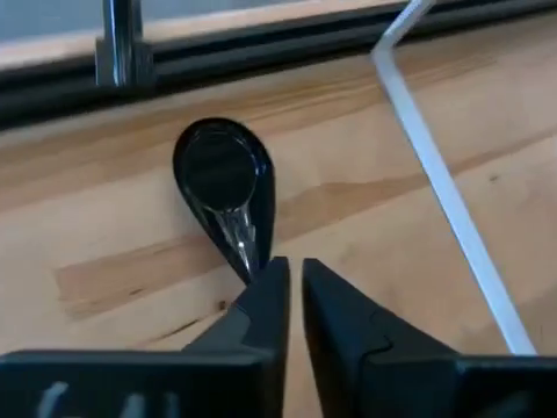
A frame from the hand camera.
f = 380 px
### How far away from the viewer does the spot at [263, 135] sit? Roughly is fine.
9 inches.

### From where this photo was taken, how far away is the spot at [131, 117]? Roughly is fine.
8 inches.

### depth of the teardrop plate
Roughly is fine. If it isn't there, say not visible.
8 inches.

